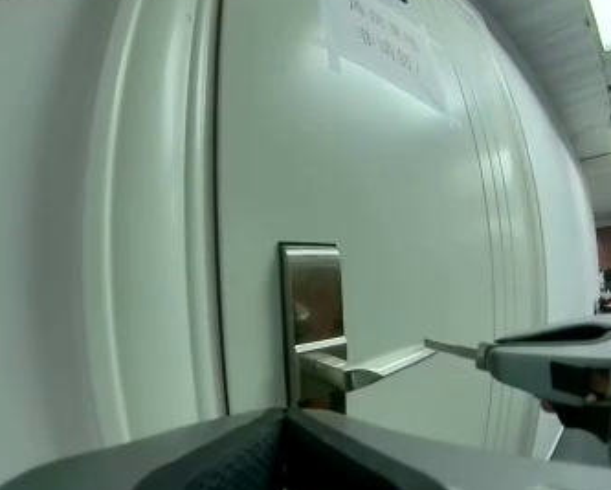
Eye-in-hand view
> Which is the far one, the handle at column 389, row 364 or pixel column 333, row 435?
the handle at column 389, row 364
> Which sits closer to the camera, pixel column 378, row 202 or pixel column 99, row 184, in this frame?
pixel column 99, row 184
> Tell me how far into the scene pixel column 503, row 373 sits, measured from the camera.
0.151 m
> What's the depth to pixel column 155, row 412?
0.168 m
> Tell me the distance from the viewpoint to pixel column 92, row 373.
0.146 m
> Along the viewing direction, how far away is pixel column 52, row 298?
0.154 m
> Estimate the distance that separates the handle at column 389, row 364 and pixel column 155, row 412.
0.202 m
